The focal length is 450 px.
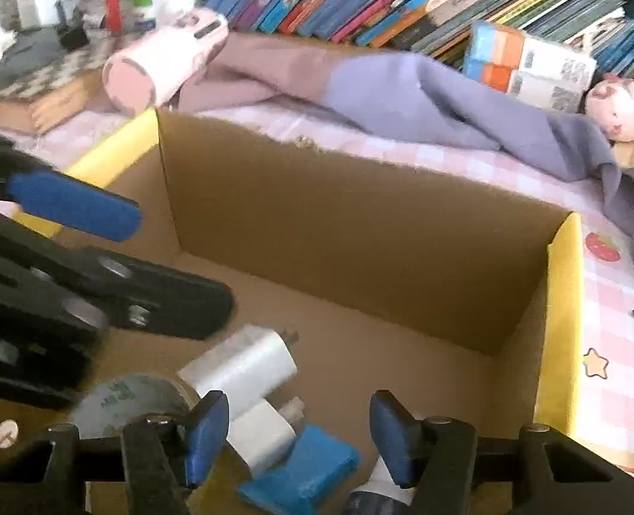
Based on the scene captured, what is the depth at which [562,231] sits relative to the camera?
0.187 meters

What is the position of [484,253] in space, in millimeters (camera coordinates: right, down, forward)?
(85, -3, 218)

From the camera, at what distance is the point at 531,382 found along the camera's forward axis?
0.519 feet

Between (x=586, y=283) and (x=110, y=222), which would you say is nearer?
(x=110, y=222)

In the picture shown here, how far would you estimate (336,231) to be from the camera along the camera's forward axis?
25.2 cm

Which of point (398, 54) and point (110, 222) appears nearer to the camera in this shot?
point (110, 222)

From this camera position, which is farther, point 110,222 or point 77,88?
point 77,88

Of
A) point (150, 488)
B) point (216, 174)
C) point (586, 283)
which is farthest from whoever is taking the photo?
point (586, 283)

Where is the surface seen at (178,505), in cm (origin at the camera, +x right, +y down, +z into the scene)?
(-2.1, 3.8, 5.9)

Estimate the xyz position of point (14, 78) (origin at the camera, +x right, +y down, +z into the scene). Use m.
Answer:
(-0.458, -0.289, 0.537)

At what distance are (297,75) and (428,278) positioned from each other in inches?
12.50

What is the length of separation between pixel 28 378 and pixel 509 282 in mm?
218

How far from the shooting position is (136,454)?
7.6 centimetres

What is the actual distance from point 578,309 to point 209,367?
6.53 inches

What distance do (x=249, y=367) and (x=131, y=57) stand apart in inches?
15.35

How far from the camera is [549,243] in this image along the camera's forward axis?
0.198 m

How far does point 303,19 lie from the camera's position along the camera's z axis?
0.571m

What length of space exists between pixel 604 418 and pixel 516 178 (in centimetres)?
26.4

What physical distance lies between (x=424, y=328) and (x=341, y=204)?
9.8 centimetres

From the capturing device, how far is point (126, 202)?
6.42 inches

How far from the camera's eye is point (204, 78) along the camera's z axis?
510mm

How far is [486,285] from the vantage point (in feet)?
0.753

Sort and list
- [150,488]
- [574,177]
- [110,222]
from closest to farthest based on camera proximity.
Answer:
[150,488]
[110,222]
[574,177]
